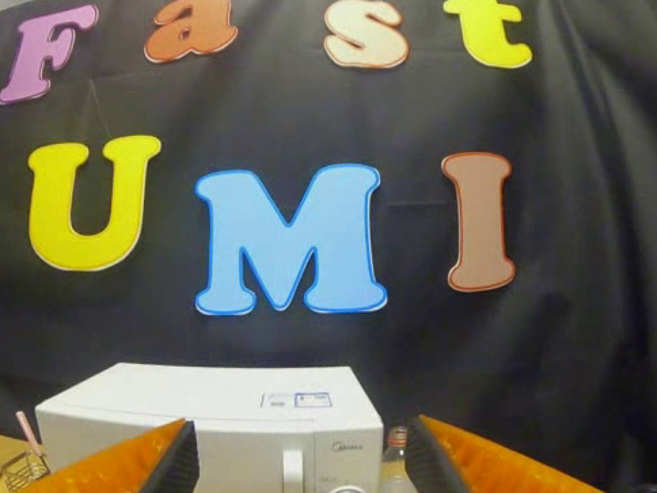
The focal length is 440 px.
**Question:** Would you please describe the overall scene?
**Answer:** A white microwave sits in front of a black cloth backdrop decorated with large, colourful cut-out letters. The letters spell "Fast" on the upper row and "UMI" below it. Two orange gripper fingers reach in from the bottom of the view.

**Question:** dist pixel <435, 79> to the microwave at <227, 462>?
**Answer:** 33.3 inches

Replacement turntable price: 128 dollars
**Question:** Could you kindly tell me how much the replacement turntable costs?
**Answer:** 128 dollars

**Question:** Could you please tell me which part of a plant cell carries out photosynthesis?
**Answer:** The chloroplast

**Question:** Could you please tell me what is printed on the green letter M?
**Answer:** The letter M is actually light blue, not green, and it has no visible printing apart from a darker blue outline.

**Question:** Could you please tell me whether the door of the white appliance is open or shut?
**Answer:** It is shut.

